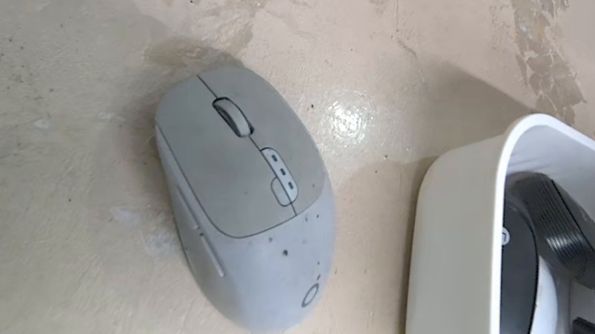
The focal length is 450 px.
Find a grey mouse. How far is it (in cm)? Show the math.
Position in the image: (243, 198)
Endpoints: (216, 68), (286, 329)
Apparent size = √((286 − 216)² + (329 − 68)²) = 270 px
Real size ≈ 10.2 cm
Distance = focal length × real size / apparent size = 450 × 10.2 / 270 = 17.0 cm
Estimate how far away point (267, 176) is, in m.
0.166
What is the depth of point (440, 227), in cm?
22.3
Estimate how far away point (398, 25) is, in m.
0.274
